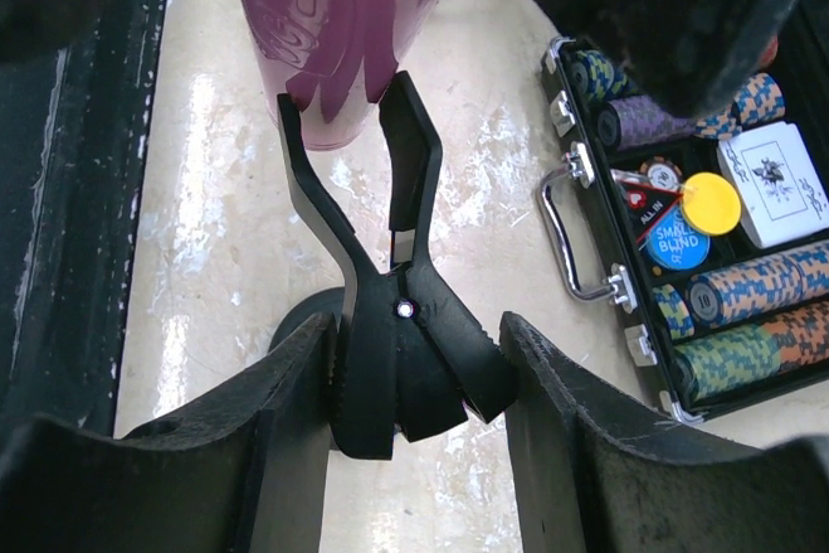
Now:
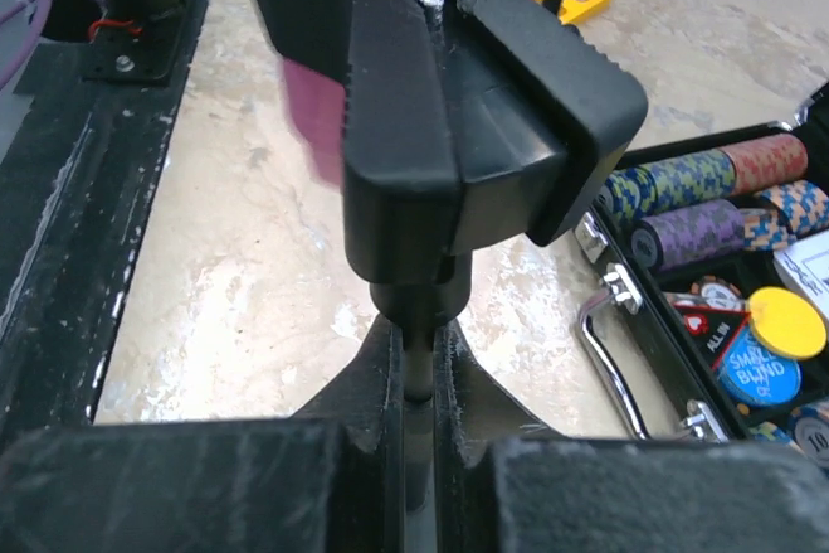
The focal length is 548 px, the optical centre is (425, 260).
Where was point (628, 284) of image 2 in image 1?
[585, 161]
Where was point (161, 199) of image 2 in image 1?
[168, 42]
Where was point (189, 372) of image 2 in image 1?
[209, 210]
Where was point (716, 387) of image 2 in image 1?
[636, 254]
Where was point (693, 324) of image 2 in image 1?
[634, 199]
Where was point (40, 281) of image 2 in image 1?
[69, 120]
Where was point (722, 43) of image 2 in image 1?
out of view
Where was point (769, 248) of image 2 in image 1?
[715, 138]
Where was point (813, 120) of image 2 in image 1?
[797, 8]
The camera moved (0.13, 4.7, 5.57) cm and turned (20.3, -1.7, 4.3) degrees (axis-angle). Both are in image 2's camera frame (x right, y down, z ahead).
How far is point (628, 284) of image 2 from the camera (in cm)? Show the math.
Match in image 1: (585, 161)
Lens distortion: small
Without the rotation = (585, 161) rotated by (-20.3, 1.7, -4.3) degrees = (602, 345)
Disparity in y = 345 − 284 = 61 px
Pixels from centre = 345 − 260 = 85 px
Depth = (focal length × move down − pixels from centre × move ahead) / disparity = (548 × 4.7 − 85 × 5.57) / 61 = (2575.6 − 473.45) / 61 = 2102.15 / 61 = 34.5 cm
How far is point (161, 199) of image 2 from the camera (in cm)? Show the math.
Match in image 1: (168, 42)
Lens distortion: small
Without the rotation = (168, 42) rotated by (-20.3, 1.7, -4.3) degrees = (196, 265)
Disparity in y = 265 − 199 = 66 px
Pixels from centre = 265 − 260 = 5 px
Depth = (focal length × move down − pixels from centre × move ahead) / disparity = (548 × 4.7 − 5 × 5.57) / 66 = (2575.6 − 27.85) / 66 = 2547.75 / 66 = 38.6 cm
